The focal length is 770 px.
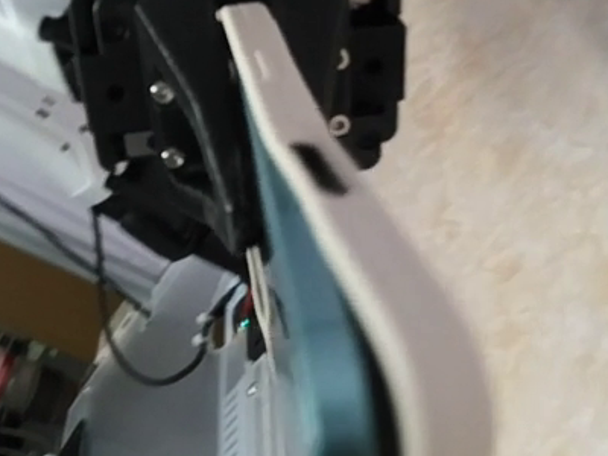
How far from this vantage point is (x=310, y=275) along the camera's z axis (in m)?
0.104

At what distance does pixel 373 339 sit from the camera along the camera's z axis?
89mm

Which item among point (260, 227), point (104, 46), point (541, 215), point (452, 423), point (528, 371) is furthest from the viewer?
point (541, 215)

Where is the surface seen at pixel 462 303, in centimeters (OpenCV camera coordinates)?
(8.0, 3.8, 38.3)

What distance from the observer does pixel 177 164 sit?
0.730 feet

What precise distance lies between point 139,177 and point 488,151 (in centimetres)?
23.7

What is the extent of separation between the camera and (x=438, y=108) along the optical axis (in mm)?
499

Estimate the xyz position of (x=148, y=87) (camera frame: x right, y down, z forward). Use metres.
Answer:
(-0.044, -0.040, 0.216)

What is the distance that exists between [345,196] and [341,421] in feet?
0.116

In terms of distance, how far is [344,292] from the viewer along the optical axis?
0.314ft

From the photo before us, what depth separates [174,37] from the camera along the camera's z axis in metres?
0.195

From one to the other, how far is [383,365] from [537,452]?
0.235 metres

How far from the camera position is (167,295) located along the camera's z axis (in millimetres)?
827

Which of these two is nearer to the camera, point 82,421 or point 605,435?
point 605,435

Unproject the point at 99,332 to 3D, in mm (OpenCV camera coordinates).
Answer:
(-475, 240, 1765)

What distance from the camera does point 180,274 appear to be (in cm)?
81.9

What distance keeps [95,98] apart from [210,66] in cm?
5.7

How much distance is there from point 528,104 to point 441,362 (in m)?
0.352

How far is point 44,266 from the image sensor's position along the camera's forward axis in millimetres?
1743

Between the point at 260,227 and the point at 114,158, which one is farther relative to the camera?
the point at 114,158

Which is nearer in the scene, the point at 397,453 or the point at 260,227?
the point at 397,453

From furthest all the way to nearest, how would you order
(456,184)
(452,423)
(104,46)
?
(456,184) → (104,46) → (452,423)

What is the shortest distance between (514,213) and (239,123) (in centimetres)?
23.4
